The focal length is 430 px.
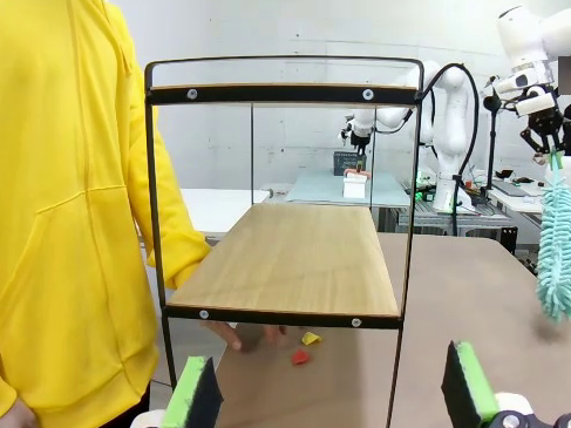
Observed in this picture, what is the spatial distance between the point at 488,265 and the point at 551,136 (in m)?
0.320

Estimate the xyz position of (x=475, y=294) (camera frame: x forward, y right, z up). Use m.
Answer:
(0.734, 0.356, -0.150)

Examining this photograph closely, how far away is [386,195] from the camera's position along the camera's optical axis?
82.77 inches

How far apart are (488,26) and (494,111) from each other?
1.670 meters

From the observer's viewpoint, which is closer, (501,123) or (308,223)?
(308,223)

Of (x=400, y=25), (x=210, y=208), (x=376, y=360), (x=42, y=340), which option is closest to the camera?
(x=42, y=340)

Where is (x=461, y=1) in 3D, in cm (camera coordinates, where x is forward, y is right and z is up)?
(328.3, 156.6, 193.3)

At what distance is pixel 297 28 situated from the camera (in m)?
3.439

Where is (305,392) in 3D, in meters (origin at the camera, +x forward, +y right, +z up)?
(0.479, 0.023, -0.213)

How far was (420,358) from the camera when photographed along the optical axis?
540 millimetres

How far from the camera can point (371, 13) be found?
337.5 cm

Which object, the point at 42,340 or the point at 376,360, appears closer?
the point at 42,340

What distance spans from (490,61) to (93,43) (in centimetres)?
373.3

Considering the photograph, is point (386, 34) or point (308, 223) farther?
point (386, 34)

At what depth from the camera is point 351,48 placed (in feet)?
11.297

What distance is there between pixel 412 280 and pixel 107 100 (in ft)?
2.080

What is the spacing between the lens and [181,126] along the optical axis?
2844 mm

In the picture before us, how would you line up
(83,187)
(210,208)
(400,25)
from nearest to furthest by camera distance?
(83,187) → (210,208) → (400,25)

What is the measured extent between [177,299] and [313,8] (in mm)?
3578

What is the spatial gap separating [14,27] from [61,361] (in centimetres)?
38.6

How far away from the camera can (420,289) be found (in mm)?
769

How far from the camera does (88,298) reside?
0.488 metres

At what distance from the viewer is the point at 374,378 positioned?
501 mm
